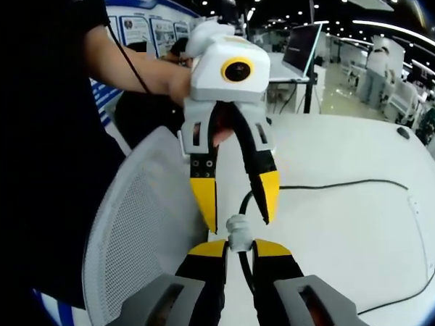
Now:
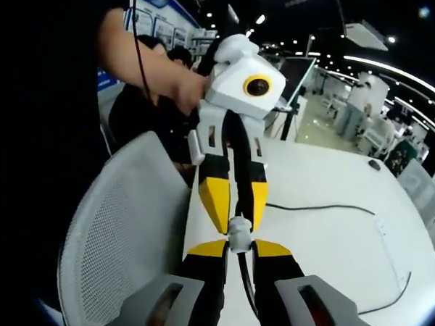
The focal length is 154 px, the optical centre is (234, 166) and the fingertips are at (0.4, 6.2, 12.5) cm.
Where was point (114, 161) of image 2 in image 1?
[127, 164]
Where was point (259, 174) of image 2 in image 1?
[267, 163]
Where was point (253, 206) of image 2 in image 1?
[265, 197]
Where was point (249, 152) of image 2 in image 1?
[253, 141]
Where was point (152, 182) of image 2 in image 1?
[170, 177]
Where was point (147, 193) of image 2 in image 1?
[166, 188]
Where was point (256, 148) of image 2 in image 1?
[259, 135]
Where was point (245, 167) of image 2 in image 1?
[251, 158]
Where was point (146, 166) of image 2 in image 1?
[160, 162]
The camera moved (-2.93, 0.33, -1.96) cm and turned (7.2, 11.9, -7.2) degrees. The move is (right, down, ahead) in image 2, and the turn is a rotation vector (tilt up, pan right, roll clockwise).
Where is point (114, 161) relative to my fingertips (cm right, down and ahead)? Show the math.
Same point in image 1: (127, 164)
Lens distortion: too large to triangulate
Estimated depth ≈ 19.8 cm
Right of the camera ≈ -19.8 cm
Down from the camera ≈ -0.7 cm
Offset = (right, down, depth) − fingertips = (-19.8, -0.7, 19.8) − (0.4, 6.2, 12.5) = (-20.2, -6.9, 7.3) cm
If I closed now, would that point be between the fingertips? no
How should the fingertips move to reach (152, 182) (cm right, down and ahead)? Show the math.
Same point in image 1: (170, 177)
Lens distortion: too large to triangulate
Estimated depth ≈ 28.1 cm
Right of the camera ≈ -16.7 cm
Down from the camera ≈ 3.4 cm
Offset = (right, down, depth) − fingertips = (-16.7, 3.4, 28.1) − (0.4, 6.2, 12.5) = (-17.1, -2.8, 15.6) cm
If I closed now, would that point be between the fingertips? no
